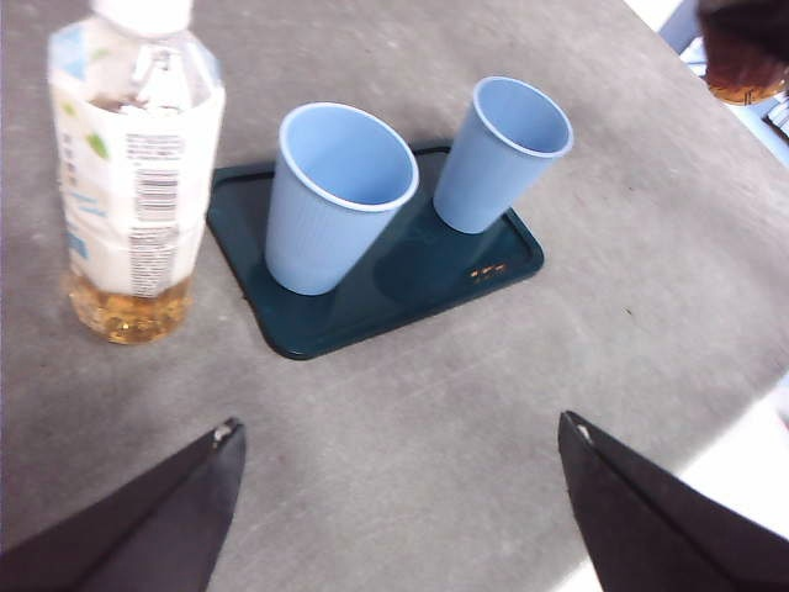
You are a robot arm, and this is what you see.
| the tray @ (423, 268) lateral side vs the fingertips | Right |
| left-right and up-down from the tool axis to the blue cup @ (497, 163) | 68mm to the right, then 18mm up |
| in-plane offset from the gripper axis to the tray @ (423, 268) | 15mm to the right, then 64mm down |
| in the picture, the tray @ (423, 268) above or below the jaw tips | Above |
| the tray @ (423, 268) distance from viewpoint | 447mm |
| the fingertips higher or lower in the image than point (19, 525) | Higher |
